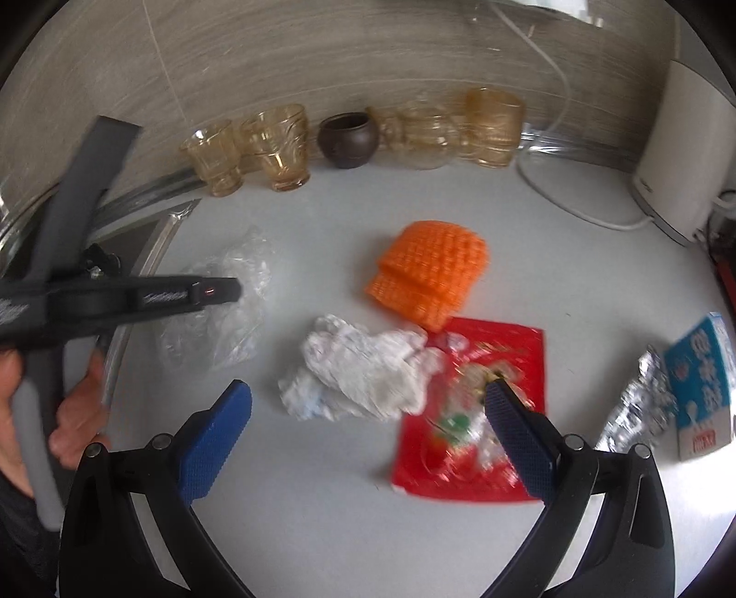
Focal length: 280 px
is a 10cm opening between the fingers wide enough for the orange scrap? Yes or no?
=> Yes.
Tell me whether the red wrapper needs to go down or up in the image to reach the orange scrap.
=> up
